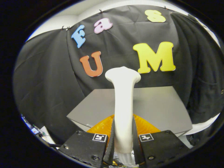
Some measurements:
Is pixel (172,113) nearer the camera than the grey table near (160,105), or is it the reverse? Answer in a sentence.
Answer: The closer one is pixel (172,113).
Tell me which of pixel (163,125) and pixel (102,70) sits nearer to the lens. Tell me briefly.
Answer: Going with pixel (163,125).
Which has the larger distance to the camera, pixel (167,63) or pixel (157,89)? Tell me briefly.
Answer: Pixel (167,63), I'd say.
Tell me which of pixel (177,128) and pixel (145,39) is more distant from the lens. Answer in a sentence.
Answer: Pixel (145,39) is the farther one.
